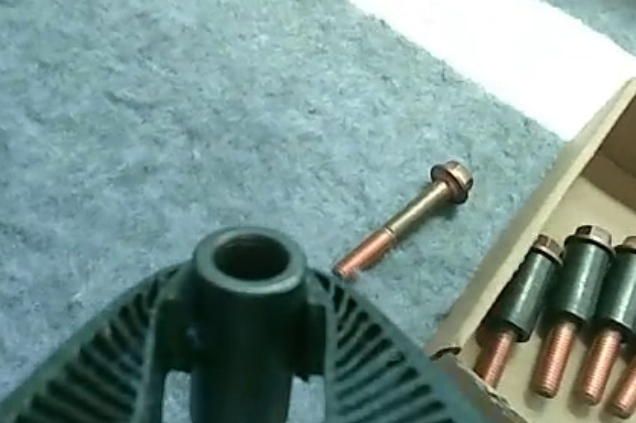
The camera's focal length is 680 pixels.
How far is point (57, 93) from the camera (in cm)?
31.0
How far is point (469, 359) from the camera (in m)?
0.27
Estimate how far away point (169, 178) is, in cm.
29.7
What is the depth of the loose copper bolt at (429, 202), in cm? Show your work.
Real size ≈ 6.5 cm
Edges: (363, 270), (466, 166)
Apparent size = √((466 − 363)² + (270 − 166)²) = 146 px
Depth = focal length × real size ÷ apparent size = 680 × 6.5 ÷ 146 = 30.3 cm
